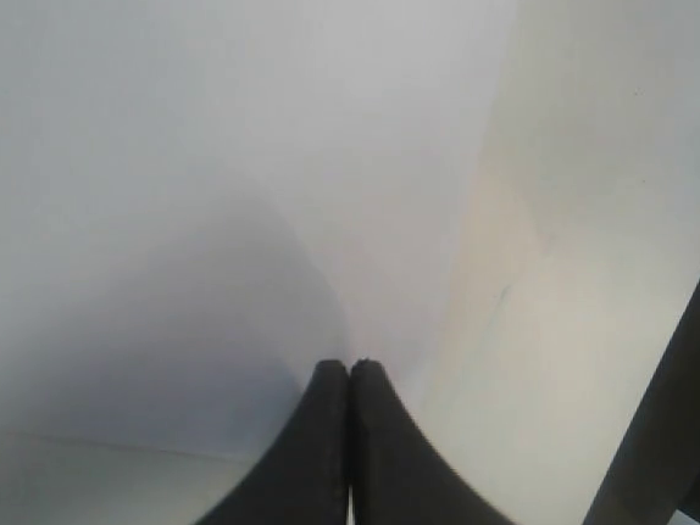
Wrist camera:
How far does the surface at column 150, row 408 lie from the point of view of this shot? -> 10.1 cm
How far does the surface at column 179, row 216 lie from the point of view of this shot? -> 10.3 cm
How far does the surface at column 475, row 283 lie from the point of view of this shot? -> 15.7 cm
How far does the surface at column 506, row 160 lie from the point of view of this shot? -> 16.6 cm
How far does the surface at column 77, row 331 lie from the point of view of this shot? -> 9.3 cm
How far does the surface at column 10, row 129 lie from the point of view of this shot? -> 8.6 cm
